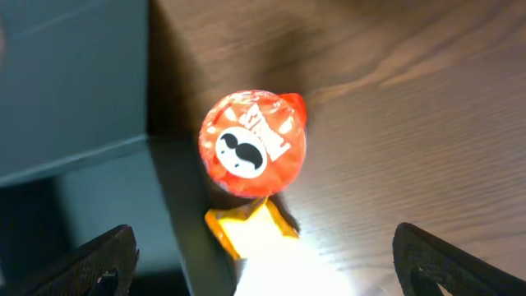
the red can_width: 7.2 cm
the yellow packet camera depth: 26.4 cm
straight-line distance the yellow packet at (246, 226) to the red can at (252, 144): 11.7 cm
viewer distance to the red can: 17.9 cm
